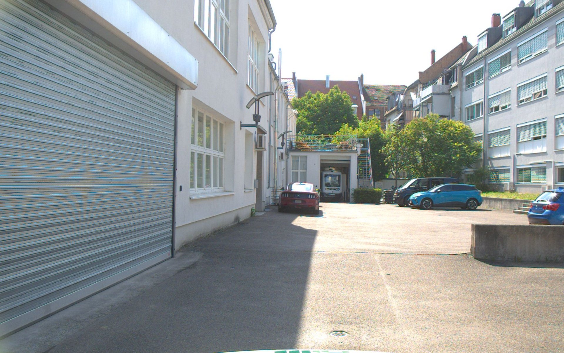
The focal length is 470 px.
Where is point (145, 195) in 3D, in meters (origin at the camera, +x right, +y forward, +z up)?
(-2.31, 7.75, -0.34)

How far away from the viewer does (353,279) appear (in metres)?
7.25

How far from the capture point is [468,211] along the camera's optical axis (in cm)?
2492

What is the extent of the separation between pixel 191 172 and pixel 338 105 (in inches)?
2393

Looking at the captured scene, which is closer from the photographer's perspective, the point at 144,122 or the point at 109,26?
the point at 109,26

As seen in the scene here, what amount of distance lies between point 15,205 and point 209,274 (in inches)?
138

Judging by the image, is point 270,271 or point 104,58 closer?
point 104,58

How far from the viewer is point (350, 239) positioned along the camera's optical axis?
11.6 m

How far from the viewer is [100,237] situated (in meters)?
6.25

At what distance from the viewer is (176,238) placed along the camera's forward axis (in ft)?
30.6

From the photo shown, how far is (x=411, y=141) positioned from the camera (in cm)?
4414

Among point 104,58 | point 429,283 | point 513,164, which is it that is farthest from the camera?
point 513,164

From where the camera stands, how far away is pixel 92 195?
5997 mm

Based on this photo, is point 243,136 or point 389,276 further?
point 243,136

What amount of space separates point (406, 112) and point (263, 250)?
57.6 meters

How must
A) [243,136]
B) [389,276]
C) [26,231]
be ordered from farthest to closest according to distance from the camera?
[243,136] > [389,276] > [26,231]

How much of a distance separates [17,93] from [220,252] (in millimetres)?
5507

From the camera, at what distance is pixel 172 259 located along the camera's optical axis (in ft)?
29.3

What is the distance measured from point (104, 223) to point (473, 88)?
45.9 metres

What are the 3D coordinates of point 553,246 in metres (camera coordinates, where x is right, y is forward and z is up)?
(5.09, 9.05, -1.32)

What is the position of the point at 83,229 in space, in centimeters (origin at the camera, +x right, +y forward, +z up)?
(-246, 575, -64)

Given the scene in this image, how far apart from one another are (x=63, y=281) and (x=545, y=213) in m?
13.9

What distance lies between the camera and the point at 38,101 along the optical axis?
16.1ft
